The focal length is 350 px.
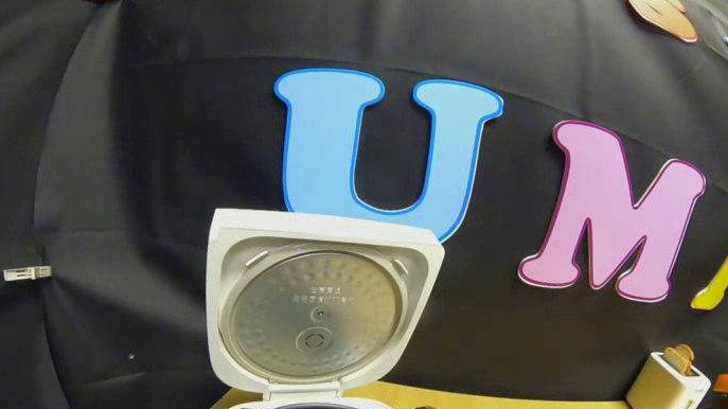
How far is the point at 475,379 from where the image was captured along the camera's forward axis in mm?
571

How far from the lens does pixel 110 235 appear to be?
532 millimetres

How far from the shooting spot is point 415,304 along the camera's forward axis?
36.6cm

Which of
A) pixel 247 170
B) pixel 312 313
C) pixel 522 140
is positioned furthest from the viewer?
pixel 247 170

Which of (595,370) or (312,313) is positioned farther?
(595,370)

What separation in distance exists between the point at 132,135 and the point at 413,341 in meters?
0.692

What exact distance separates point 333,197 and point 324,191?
0.054 ft

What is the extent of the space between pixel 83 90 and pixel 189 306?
56.9 centimetres

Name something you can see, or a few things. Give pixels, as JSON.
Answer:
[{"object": "toaster", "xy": [667, 390]}]

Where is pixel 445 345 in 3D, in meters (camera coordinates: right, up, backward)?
(0.156, -0.289, -0.560)

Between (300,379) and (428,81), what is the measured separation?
49.2 cm

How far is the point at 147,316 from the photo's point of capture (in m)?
0.564

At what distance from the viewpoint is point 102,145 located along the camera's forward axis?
20.11 inches

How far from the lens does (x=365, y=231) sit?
318 mm

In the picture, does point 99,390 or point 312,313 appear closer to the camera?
point 312,313

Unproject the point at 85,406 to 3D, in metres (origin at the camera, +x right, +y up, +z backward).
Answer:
(-0.622, -0.472, -0.424)

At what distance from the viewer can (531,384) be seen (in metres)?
0.556

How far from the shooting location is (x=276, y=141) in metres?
0.502
